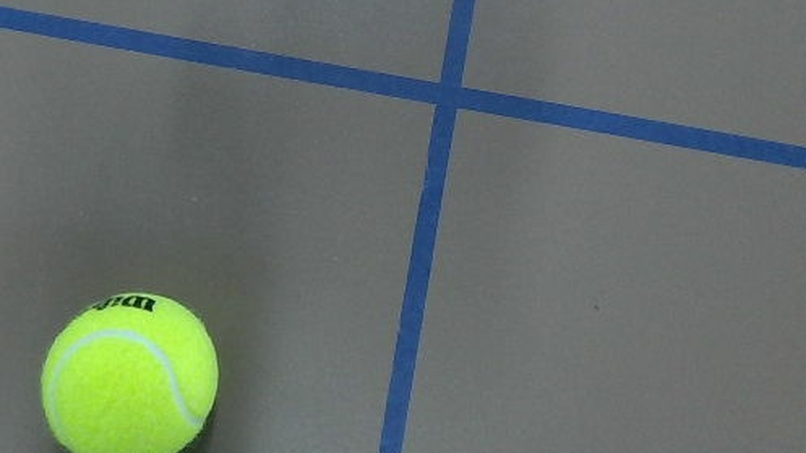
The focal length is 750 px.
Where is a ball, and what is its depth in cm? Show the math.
Position in the image: (130, 371)
Opposite edges: (71, 322), (191, 442)
Apparent size = √((191 - 71)² + (442 - 322)²) = 170 px
Real size ≈ 6.5 cm
Distance = focal length · real size / apparent size = 750 · 6.5 / 170 = 28.7 cm
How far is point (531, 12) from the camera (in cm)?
35.4
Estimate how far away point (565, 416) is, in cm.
33.9
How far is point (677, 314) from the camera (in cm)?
34.3
